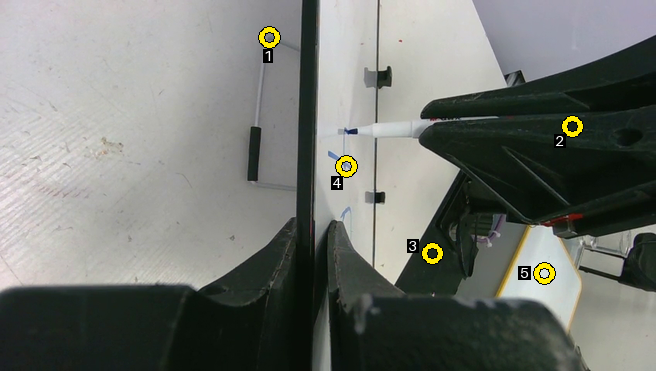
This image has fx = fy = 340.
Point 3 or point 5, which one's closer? Should be point 3.
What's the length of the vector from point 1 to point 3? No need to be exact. Around 0.37 m.
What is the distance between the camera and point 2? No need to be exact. That's 0.14 m.
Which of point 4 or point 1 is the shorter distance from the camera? The nearer one is point 4.
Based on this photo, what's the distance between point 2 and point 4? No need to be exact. Straight line: 0.10 m.
